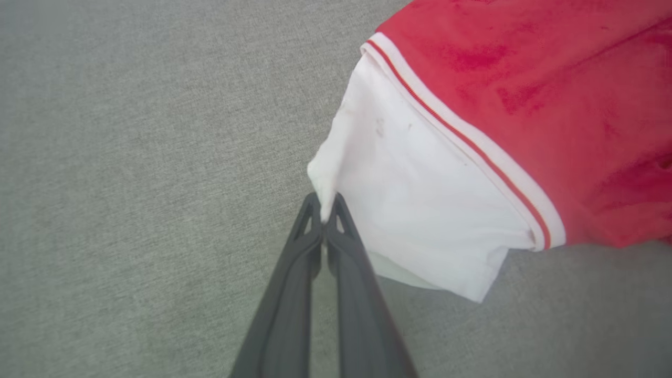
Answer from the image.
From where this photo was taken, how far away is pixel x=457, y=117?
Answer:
Somewhere near 15.2 centimeters.
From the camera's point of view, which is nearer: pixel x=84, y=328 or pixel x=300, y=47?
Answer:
Pretty sure it's pixel x=84, y=328.
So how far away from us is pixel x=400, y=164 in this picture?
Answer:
14.4 centimeters.
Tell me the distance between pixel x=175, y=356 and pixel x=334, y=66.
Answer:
It's about 19.2 centimeters.
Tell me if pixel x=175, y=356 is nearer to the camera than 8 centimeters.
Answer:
No
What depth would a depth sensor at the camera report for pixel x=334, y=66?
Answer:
It's 17.4 centimeters away.
